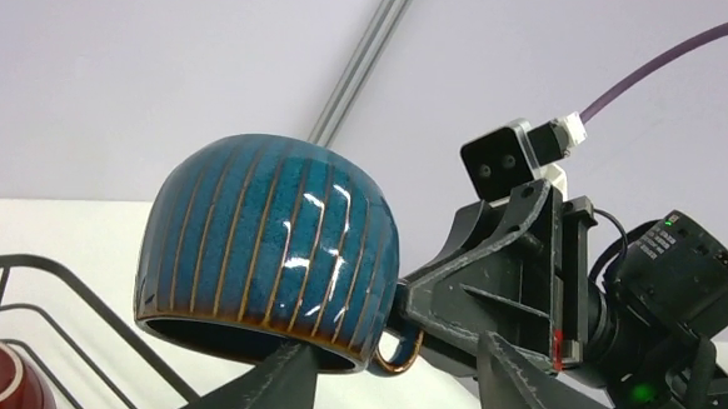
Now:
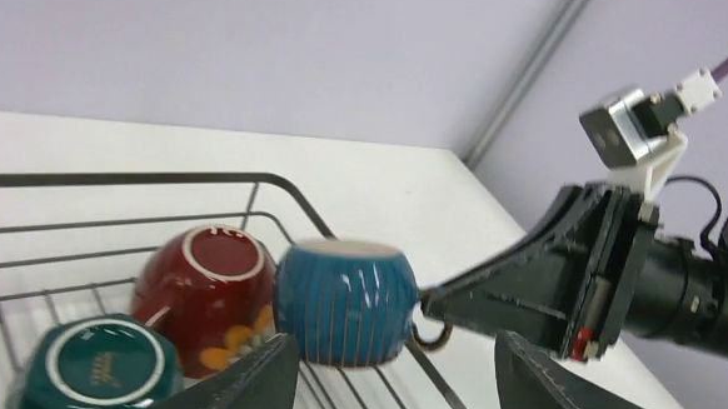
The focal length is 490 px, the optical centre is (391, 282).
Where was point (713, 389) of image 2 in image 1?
out of view
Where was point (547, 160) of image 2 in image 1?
hidden
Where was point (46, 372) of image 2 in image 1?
out of view
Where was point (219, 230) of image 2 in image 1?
out of view
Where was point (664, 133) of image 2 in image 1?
moved
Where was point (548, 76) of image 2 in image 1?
[345, 132]
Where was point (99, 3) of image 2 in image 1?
out of view
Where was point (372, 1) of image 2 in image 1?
[147, 53]
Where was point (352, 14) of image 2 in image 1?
[123, 65]
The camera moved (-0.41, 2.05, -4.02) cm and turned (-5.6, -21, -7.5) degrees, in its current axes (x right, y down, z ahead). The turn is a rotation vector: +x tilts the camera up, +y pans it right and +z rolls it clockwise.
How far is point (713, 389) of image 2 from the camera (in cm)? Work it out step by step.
In image 1: out of view, so can't triangulate
Depth by eye ≈ 69.1 cm
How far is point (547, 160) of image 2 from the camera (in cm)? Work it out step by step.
In image 1: hidden, so can't triangulate
Depth by eye ≈ 85.5 cm
